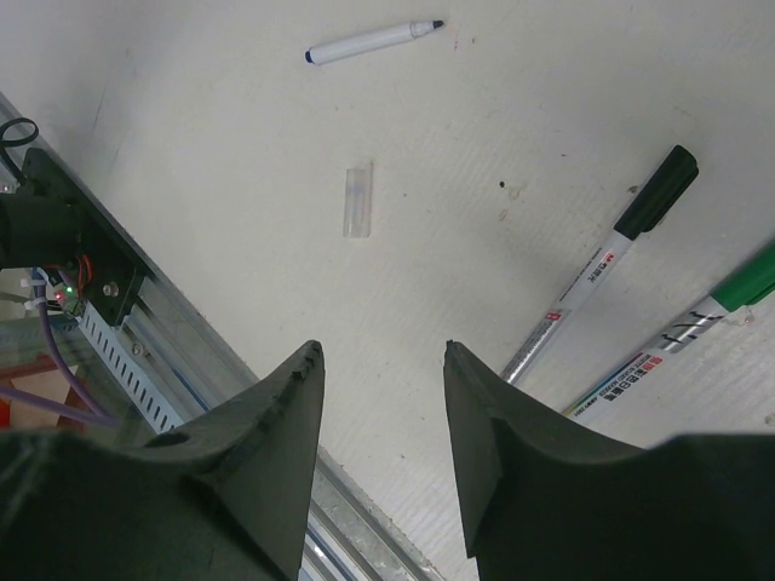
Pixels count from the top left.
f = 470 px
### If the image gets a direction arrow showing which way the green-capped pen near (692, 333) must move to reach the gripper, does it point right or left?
left

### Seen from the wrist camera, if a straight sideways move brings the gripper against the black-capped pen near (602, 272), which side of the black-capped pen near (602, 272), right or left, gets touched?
left

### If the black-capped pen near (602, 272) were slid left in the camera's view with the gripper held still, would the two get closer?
yes

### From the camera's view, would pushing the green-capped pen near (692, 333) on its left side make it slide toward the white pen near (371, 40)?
no

